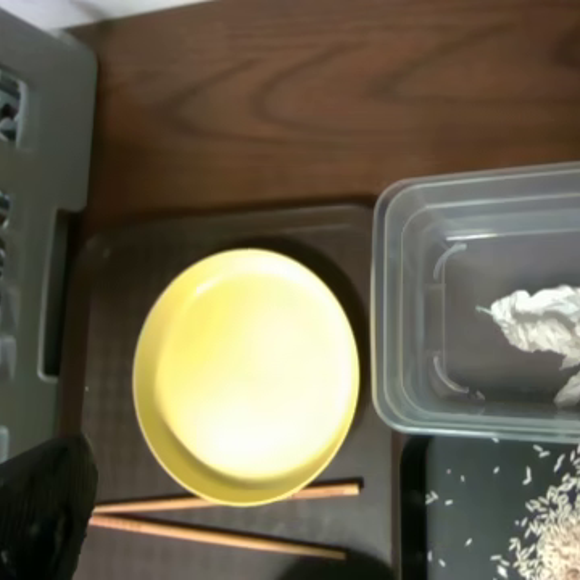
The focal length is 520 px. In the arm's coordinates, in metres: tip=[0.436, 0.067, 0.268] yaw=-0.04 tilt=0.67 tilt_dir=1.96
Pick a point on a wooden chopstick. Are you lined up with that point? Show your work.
Wooden chopstick: pixel (137, 526)
Where the gripper would land if it went straight down: (459, 415)
Gap right in the picture: about -0.265 m
Gap up in the picture: about -0.100 m
Picture right, in the arm's axes = (cos(yaw), sin(yaw)) = (cos(-0.04), sin(-0.04)) = (0.999, -0.040)
Picture up, in the arm's axes = (-sin(yaw), cos(yaw)) = (0.040, 0.999)
Move = gap right * picture right + gap up * picture up = -0.265 * (0.999, -0.040) + (-0.100) * (0.040, 0.999) = (-0.269, -0.089) m
Target = tip + move = (0.436, 0.067) + (-0.269, -0.089) = (0.167, -0.022) m
Length of the move = sqrt((-0.269)^2 + (-0.089)^2) = 0.283 m
Lined up (within 0.02 m)? 0.283 >= 0.02, so no
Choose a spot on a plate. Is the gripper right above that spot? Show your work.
Plate: pixel (245, 363)
Where the gripper would land if it went straight down: (459, 415)
Gap right in the picture: about -0.171 m
Gap up in the picture: about 0.029 m
Picture right, in the arm's axes = (cos(yaw), sin(yaw)) = (cos(-0.04), sin(-0.04)) = (0.999, -0.040)
Picture up, in the arm's axes = (-sin(yaw), cos(yaw)) = (0.040, 0.999)
Move = gap right * picture right + gap up * picture up = -0.171 * (0.999, -0.040) + 0.029 * (0.040, 0.999) = (-0.170, 0.036) m
Target = tip + move = (0.436, 0.067) + (-0.170, 0.036) = (0.266, 0.103) m
Length of the move = sqrt((-0.170)^2 + 0.036^2) = 0.174 m
Lined up (within 0.02 m)? 0.174 >= 0.02, so no
